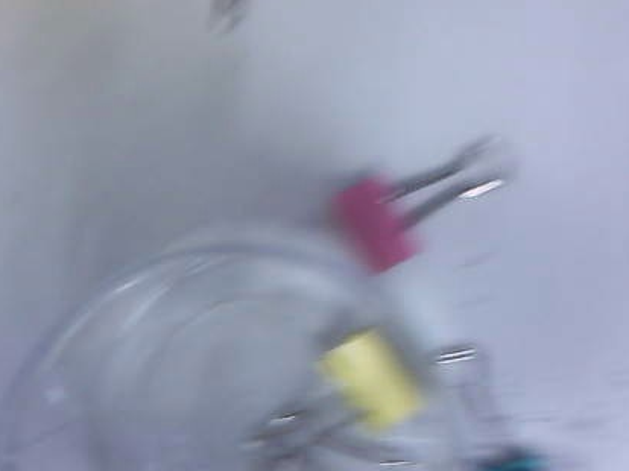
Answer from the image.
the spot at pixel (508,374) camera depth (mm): 202
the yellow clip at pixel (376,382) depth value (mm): 195
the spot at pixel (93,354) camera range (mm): 203
